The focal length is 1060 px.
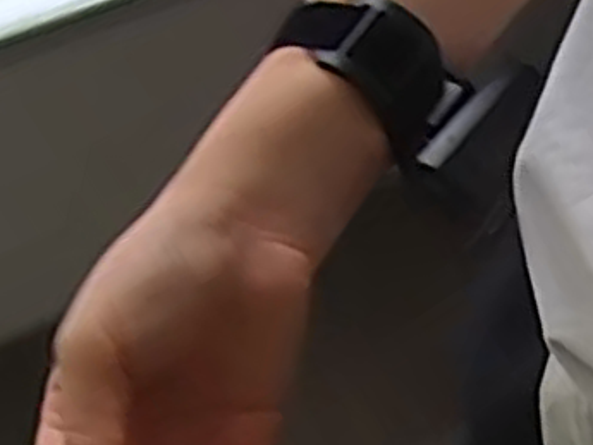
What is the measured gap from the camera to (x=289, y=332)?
37.9 cm

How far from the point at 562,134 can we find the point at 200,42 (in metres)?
0.687

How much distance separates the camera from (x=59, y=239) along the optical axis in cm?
106.1

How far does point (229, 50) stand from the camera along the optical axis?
3.346ft

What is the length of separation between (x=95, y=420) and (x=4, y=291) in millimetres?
775

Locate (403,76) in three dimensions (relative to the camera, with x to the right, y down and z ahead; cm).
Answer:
(3.9, -5.3, 38.2)

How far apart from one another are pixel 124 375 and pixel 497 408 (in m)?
0.393

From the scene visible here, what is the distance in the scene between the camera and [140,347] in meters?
0.335

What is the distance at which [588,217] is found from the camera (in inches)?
12.82

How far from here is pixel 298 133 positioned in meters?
0.368

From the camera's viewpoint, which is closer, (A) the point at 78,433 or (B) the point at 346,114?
(A) the point at 78,433

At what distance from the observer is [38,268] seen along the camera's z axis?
1076 millimetres

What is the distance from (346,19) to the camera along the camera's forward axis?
1.255 feet

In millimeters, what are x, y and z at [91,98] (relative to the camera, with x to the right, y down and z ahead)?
(-178, -109, 971)

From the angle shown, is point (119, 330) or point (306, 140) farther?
point (306, 140)

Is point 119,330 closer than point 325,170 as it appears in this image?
Yes

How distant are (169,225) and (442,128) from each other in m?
0.104

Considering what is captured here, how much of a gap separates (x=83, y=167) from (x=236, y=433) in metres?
0.679

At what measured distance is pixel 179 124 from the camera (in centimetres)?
105.4

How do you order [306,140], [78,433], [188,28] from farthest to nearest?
1. [188,28]
2. [306,140]
3. [78,433]

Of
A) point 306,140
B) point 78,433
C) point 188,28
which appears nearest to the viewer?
point 78,433

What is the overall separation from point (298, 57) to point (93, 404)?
13.9 centimetres

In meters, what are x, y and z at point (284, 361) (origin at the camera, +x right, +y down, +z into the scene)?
(-0.004, 0.049, 0.380)
